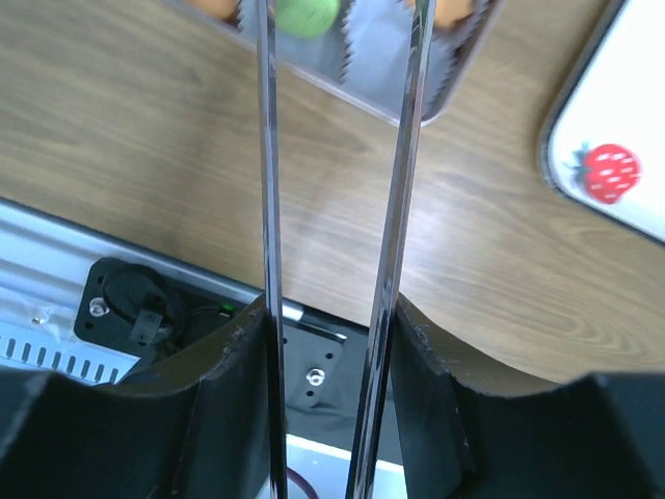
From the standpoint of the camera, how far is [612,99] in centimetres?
28.8

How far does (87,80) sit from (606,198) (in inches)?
14.80

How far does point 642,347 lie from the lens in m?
0.376

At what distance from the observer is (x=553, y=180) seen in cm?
29.0

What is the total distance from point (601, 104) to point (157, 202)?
0.325 m

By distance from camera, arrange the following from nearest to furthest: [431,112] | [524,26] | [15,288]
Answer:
[431,112], [524,26], [15,288]

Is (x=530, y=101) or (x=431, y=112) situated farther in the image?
(x=530, y=101)

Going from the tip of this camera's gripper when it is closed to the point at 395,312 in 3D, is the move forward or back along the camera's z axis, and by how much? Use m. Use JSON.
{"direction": "back", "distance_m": 0.024}

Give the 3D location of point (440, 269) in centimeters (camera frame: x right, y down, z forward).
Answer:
(8.4, 1.4, 32.7)

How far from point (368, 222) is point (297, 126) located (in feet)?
0.285

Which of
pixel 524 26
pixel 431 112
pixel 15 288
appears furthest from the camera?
pixel 15 288

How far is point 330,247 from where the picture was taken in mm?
311

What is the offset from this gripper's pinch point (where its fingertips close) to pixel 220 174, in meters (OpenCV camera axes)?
(-0.079, -0.073, 0.135)

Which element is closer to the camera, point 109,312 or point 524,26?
point 524,26

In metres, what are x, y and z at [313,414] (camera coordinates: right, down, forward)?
(-0.020, 0.143, 0.358)

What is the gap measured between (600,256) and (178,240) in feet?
1.113

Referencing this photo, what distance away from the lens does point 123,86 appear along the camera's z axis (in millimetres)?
259

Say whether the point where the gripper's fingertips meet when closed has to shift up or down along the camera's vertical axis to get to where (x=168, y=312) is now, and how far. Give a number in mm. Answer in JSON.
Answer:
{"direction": "down", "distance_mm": 29}

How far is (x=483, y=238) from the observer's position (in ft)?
1.053

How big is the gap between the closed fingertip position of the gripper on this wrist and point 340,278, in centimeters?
17.1

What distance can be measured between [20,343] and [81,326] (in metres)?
0.053

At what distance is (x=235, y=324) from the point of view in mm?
110

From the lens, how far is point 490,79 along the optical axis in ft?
0.917

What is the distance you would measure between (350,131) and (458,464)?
0.818 feet

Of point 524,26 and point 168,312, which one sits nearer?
point 524,26

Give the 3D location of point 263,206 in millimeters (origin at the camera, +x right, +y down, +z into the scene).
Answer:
(-50, -32, 280)

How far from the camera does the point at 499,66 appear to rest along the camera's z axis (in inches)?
10.90
